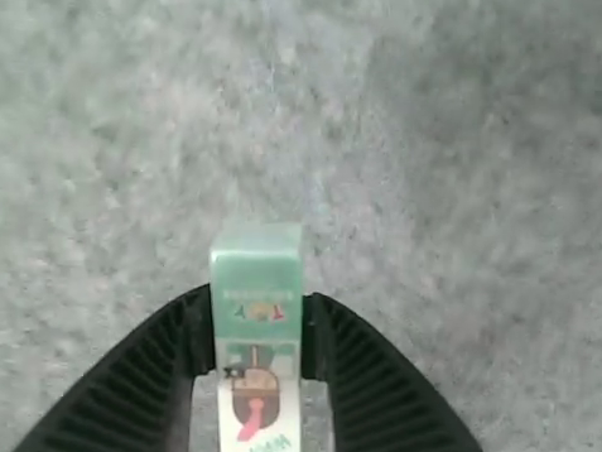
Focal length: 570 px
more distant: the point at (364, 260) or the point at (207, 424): point at (207, 424)
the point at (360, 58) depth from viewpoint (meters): 0.175
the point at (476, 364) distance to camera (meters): 0.224
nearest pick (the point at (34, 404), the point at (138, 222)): point at (138, 222)
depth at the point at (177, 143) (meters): 0.187
